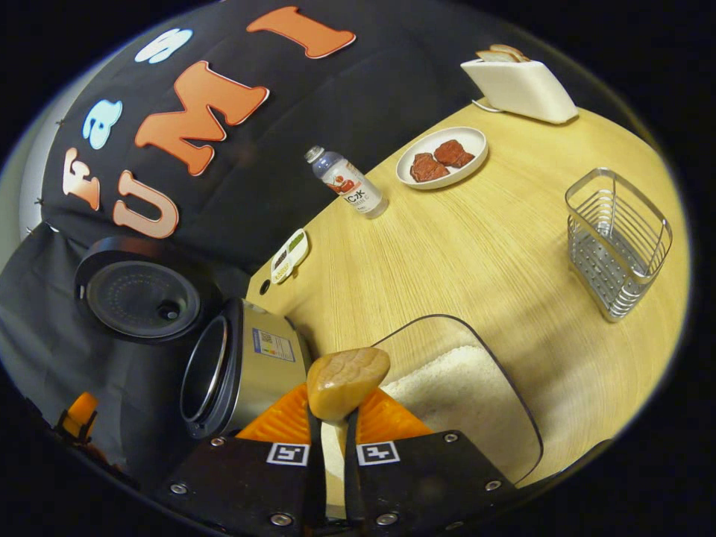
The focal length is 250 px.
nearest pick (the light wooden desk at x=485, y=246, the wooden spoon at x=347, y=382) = the wooden spoon
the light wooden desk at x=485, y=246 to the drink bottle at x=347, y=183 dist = 252 mm
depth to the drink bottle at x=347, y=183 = 386 mm
